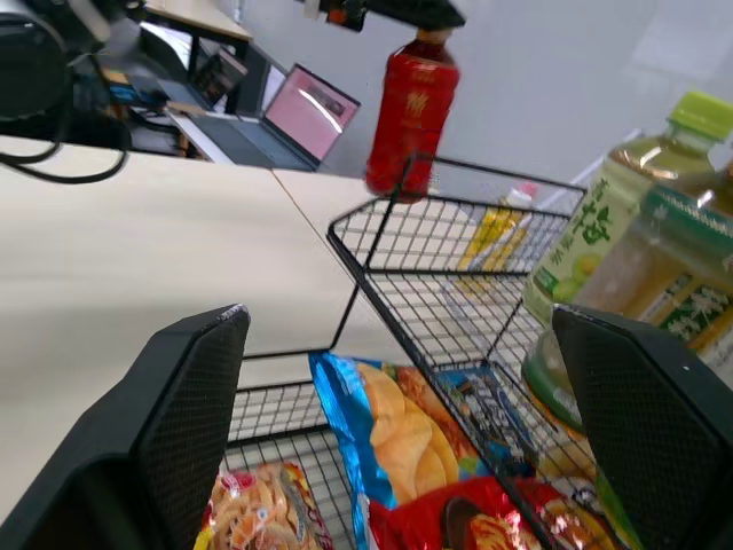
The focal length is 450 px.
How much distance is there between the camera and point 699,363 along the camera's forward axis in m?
0.070

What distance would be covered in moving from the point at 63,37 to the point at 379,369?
0.284 m

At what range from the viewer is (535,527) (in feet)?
0.416

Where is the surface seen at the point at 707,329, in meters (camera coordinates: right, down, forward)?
(0.125, 0.019, 0.163)

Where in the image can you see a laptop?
(310, 115)

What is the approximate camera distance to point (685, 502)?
0.063m

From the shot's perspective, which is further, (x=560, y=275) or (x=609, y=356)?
(x=560, y=275)

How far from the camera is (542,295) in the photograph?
28.8cm

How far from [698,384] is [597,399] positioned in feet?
0.072

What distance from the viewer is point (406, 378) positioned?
29.7 centimetres

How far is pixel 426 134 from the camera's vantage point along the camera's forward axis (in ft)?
1.100

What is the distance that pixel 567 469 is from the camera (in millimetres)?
266

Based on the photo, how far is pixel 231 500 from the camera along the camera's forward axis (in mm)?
221

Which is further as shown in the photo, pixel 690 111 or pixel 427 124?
pixel 427 124

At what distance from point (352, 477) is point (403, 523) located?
0.053 metres

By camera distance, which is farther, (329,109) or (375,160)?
(329,109)

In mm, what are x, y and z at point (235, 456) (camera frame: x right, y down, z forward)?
(-92, 122, 303)

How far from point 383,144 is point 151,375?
0.303 m
